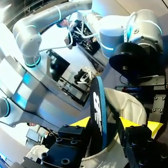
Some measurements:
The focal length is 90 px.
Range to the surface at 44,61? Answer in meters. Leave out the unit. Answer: 0.62
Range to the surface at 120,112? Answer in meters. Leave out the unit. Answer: 0.11
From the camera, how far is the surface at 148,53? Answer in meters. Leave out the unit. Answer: 0.13
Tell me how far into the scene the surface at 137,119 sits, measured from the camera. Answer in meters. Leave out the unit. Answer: 0.11
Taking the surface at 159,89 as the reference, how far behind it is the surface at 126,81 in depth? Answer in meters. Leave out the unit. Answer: 0.19
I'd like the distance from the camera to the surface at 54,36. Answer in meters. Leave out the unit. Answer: 2.78
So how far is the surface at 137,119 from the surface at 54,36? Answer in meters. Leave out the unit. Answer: 3.35
